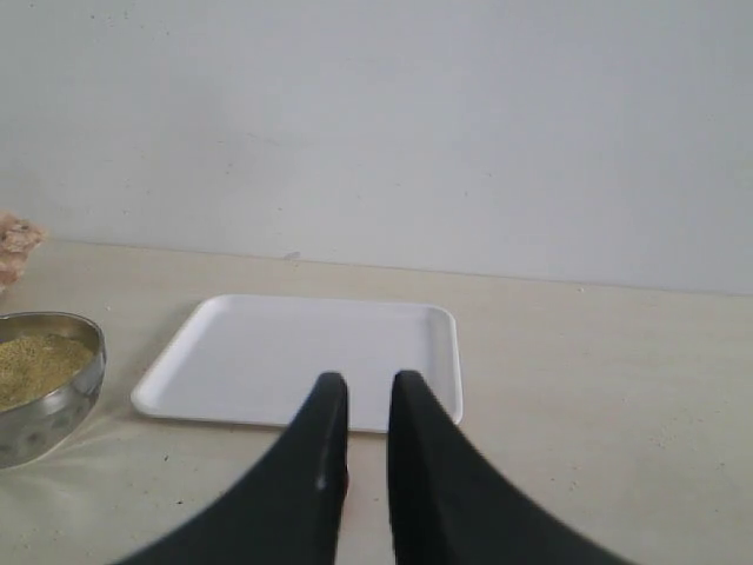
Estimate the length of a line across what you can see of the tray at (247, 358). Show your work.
Physical size ≈ 26.0 cm
Opposite edges: (162, 354), (459, 372)
Apparent size = √((459 - 162)² + (372 - 354)²) = 298 px
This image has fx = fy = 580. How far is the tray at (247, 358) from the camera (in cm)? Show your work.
Distance from the camera = focal length × physical size / apparent size = 580 × 26.0 / 298 = 50.6 cm
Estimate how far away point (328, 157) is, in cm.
66.2
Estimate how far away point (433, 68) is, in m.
0.602
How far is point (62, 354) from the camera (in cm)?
43.8
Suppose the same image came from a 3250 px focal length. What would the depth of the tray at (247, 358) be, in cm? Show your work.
Distance from the camera = focal length × physical size / apparent size = 3250 × 26.0 / 298 = 283.6 cm
